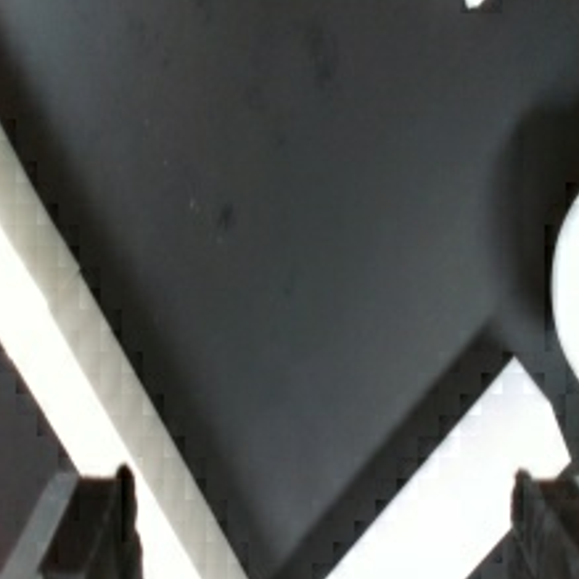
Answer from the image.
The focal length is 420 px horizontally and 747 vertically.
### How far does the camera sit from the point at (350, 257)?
Approximately 19.9 cm

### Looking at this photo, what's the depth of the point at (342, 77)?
Approximately 18.5 cm

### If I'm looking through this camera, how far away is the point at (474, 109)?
Approximately 18.9 cm

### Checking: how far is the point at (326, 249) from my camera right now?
Approximately 19.8 cm

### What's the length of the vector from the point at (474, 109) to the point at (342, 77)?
Approximately 6.1 cm

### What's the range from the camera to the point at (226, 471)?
Approximately 21.7 cm

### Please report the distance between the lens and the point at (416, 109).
Approximately 18.8 cm

